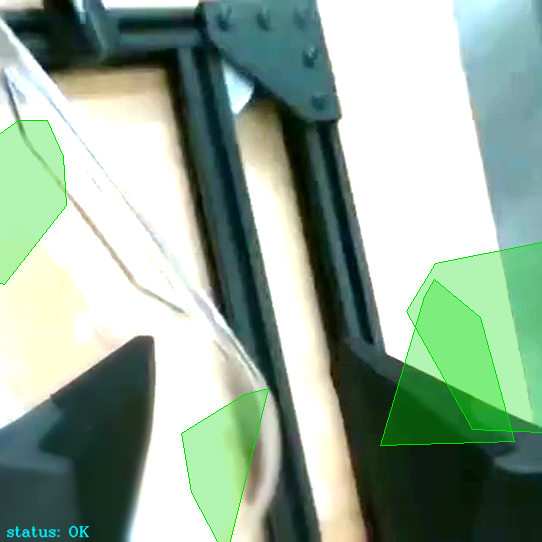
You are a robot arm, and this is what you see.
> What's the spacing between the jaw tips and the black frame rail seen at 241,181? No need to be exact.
13 cm
